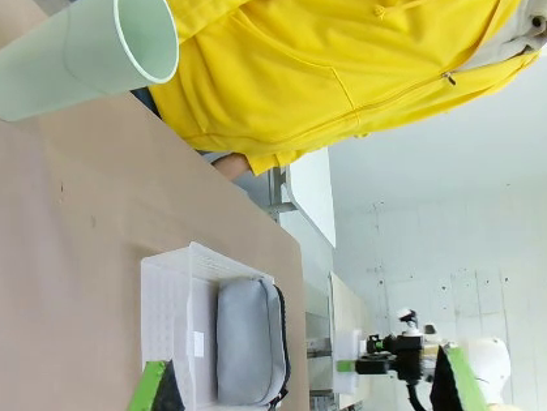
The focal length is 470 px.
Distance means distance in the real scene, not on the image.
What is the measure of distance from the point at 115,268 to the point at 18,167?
0.543 feet

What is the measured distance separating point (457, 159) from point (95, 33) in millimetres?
2888

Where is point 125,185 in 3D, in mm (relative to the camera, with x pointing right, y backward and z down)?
(-174, -541, -24)

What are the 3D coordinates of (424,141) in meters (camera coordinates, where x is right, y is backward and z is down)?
(0.903, -2.716, -0.386)

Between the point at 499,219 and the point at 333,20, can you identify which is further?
the point at 499,219

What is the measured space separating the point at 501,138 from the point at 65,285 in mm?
2770

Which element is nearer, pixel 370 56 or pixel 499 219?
pixel 370 56

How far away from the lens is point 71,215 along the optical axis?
438 millimetres

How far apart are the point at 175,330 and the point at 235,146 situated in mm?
405

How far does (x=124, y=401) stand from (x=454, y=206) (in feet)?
10.384

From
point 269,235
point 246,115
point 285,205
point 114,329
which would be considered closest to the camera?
point 114,329

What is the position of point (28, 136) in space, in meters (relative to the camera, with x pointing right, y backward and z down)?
(-0.226, -0.394, -0.065)

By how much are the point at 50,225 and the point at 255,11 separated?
411 mm

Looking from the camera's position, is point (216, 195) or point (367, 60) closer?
point (367, 60)

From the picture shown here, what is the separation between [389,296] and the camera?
128.06 inches

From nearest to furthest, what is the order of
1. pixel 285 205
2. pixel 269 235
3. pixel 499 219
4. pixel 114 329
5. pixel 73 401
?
pixel 73 401, pixel 114 329, pixel 269 235, pixel 285 205, pixel 499 219

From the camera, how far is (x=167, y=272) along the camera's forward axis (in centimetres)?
52.6

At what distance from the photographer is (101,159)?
0.498 m

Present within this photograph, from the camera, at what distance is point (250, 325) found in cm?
65.2

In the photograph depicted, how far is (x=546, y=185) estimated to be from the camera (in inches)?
119.98

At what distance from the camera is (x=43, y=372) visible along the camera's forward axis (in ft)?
1.199

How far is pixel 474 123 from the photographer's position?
2.524m

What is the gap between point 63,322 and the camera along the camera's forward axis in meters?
0.403
